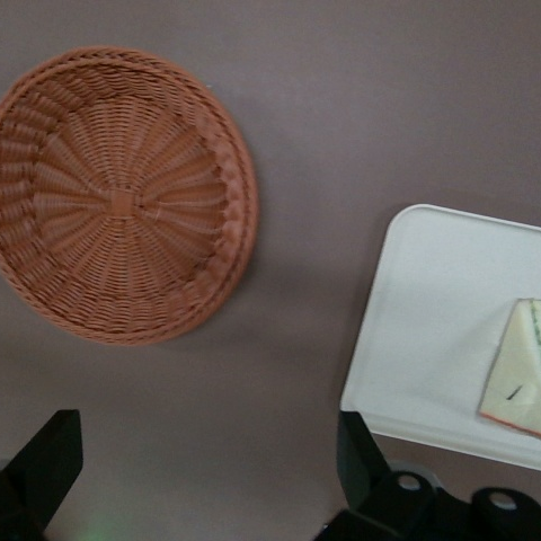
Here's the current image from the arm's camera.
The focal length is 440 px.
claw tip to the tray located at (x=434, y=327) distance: 38.6 cm
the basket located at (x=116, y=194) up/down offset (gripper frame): 8.8 cm up
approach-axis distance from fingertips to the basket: 32.6 cm
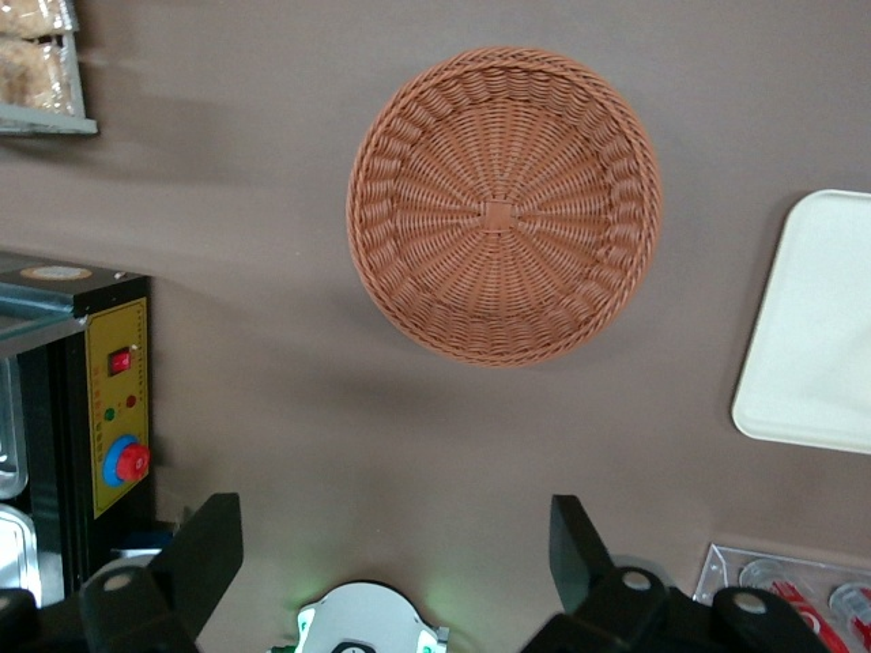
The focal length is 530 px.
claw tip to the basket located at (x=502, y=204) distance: 41.3 cm
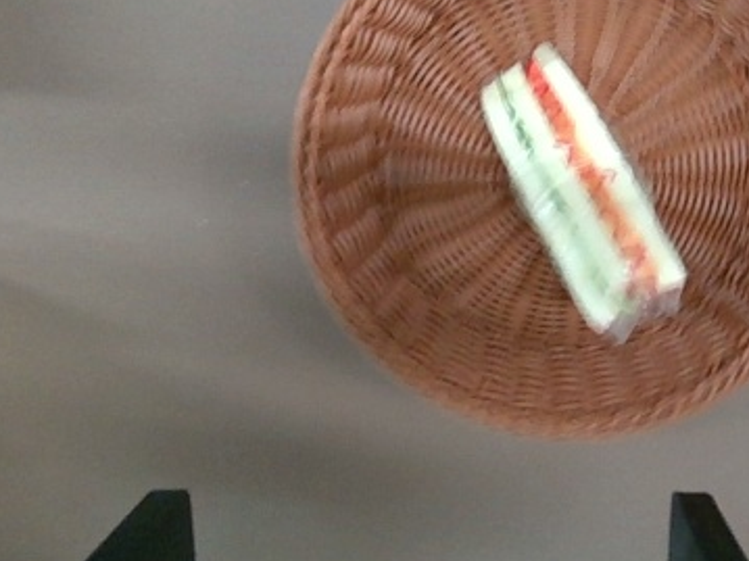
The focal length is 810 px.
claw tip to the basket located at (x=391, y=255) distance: 31.3 cm
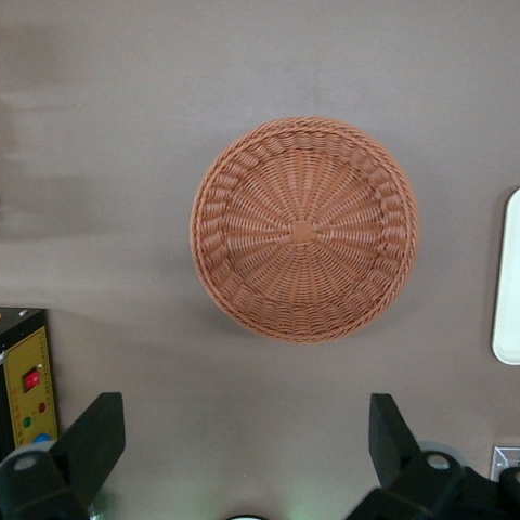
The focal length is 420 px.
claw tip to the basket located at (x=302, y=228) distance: 43.0 cm
